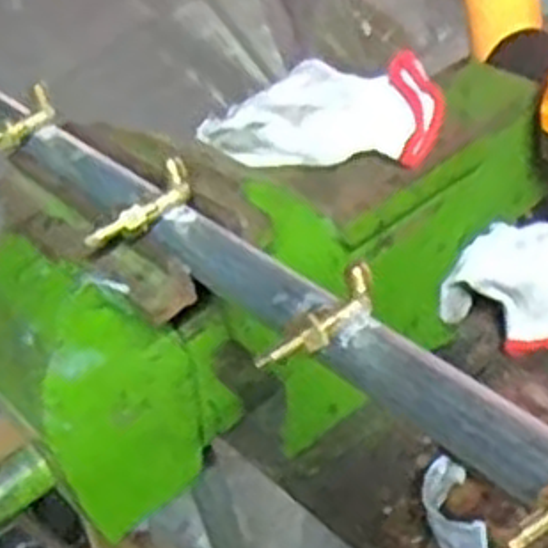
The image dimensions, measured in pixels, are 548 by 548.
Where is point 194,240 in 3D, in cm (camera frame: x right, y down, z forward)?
(-4.1, -1.7, 62.1)

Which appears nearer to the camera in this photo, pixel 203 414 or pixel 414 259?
pixel 203 414

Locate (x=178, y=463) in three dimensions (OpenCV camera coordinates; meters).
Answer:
(-0.060, 0.119, 0.721)

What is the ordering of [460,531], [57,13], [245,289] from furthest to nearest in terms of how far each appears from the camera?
[57,13] > [460,531] > [245,289]

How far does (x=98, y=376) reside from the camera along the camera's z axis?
67.7cm

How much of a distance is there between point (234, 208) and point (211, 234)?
4.2cm

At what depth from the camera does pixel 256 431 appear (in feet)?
2.58

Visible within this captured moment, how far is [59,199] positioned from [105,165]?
36mm

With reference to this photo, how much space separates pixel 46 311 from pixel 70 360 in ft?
0.10

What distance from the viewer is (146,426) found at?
2.308ft

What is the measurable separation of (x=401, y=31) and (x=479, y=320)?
922mm

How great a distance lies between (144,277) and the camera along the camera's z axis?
2.089 ft

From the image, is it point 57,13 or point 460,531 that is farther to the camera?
point 57,13

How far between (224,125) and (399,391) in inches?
14.44

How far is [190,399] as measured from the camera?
0.72m

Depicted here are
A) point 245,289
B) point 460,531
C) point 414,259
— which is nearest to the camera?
point 245,289

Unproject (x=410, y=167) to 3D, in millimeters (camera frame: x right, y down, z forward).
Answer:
(88, -68, 748)

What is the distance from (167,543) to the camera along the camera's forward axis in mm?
1565

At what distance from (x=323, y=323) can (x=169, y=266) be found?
145mm

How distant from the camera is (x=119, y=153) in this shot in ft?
2.37

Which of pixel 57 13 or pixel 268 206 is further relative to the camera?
pixel 57 13

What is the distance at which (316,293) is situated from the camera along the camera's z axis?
0.55 m

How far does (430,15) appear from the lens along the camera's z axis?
1.72m
